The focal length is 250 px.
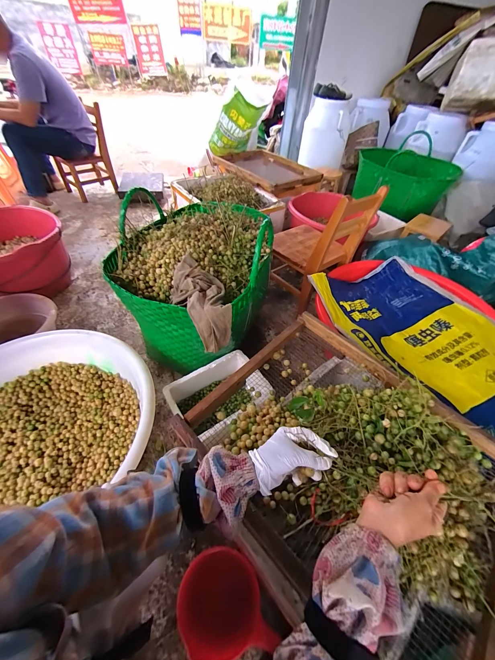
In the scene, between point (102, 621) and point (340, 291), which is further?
point (340, 291)

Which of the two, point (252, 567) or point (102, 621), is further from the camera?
point (252, 567)

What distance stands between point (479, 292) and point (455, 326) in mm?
299

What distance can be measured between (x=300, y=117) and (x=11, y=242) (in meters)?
2.092

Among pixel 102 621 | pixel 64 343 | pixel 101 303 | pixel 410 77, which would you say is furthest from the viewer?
pixel 410 77

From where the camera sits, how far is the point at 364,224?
97.8 centimetres

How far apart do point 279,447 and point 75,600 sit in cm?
26.8

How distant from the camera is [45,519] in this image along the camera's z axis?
23.7cm

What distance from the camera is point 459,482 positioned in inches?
15.85

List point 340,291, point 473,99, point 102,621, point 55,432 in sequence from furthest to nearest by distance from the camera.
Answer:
point 473,99
point 340,291
point 55,432
point 102,621

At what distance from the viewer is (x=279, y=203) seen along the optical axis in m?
1.333

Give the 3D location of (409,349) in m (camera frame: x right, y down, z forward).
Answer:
(0.535, 0.063, 0.840)

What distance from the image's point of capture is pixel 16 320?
103.6 cm

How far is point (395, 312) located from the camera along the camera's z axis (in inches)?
38.18

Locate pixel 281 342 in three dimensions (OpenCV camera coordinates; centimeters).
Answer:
(9.0, 3.3, 67.6)

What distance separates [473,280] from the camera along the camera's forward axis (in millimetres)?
1011

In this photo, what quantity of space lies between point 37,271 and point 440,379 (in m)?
1.461

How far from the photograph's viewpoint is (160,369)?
961mm

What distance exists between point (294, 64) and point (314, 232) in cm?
153.7

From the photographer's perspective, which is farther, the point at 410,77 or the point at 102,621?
the point at 410,77

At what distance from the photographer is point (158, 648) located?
521 millimetres

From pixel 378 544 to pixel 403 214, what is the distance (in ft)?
5.976

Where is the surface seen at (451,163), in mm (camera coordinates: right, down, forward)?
(1259, -1027, 1572)
